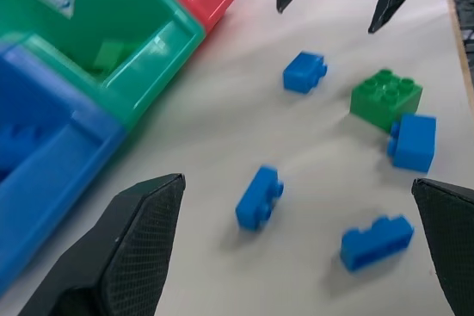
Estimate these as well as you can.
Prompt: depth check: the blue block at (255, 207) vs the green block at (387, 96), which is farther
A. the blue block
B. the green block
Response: B

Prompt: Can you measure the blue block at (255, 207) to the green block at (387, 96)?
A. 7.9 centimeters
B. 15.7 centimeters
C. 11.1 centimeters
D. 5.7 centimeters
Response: C

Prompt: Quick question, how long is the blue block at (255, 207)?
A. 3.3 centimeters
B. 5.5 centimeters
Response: A

